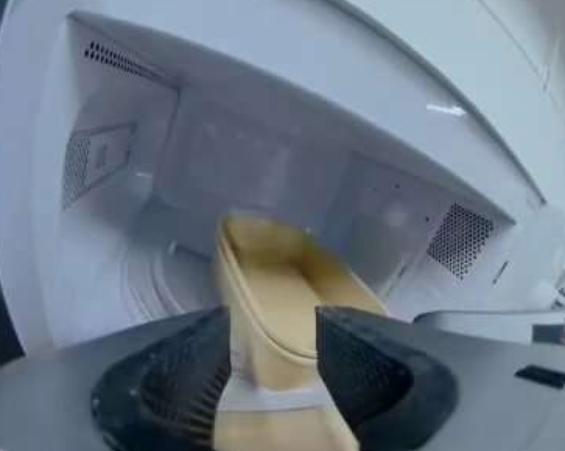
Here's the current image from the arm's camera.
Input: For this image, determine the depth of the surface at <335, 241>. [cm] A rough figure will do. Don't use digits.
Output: Thirty-six centimetres
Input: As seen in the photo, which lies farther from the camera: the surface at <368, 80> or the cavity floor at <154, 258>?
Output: The cavity floor at <154, 258>
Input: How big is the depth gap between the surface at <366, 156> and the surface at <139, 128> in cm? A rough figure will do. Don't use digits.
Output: Ten centimetres
